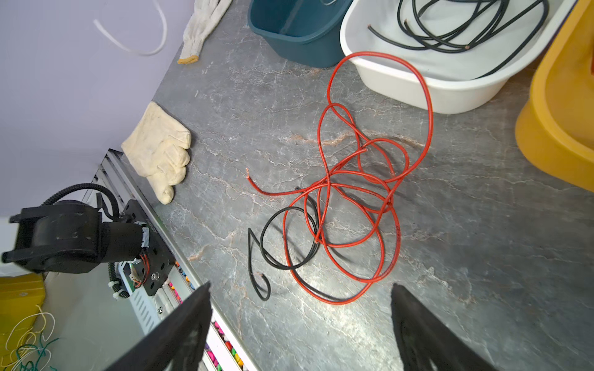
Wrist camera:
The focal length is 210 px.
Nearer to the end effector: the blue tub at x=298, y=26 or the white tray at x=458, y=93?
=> white tray
